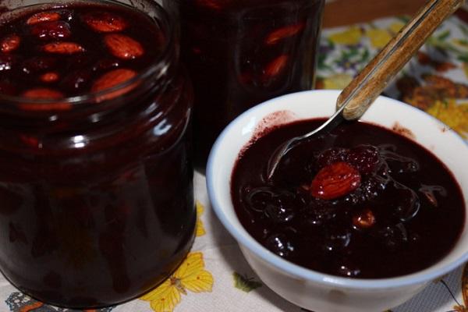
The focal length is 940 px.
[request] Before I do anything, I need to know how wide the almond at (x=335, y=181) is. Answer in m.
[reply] 0.015 metres
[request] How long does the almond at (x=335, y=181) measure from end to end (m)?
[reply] 0.023 metres
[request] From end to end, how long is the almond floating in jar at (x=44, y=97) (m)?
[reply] 0.020 metres
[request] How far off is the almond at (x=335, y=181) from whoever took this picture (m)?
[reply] 0.414 metres
